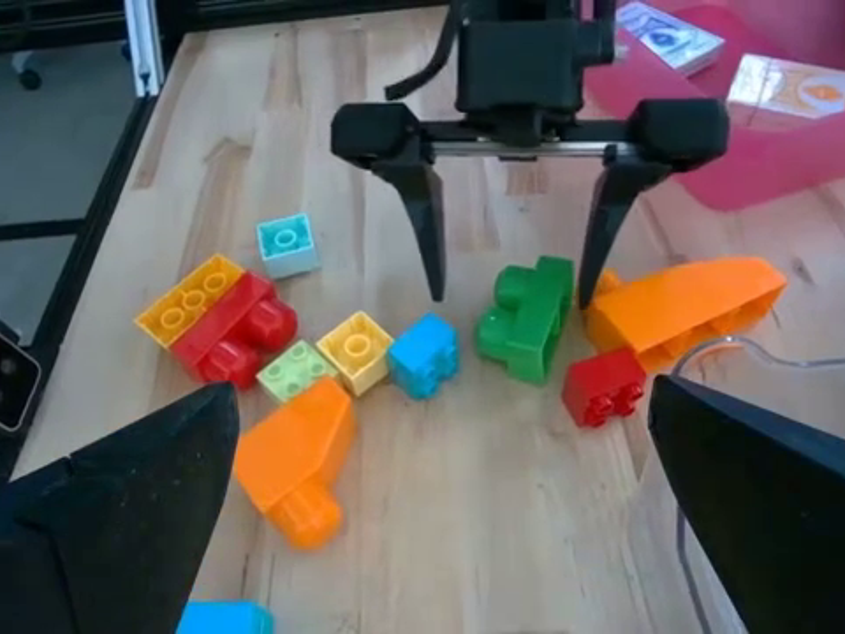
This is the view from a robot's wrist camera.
Would a person facing the camera need to reach to their right to get the small red block at (604, 384)? Answer in JSON. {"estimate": "no"}
In which direction, right or left, would the small red block at (604, 384) travel across the frame if it were taken away from the middle? Answer in JSON. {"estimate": "right"}
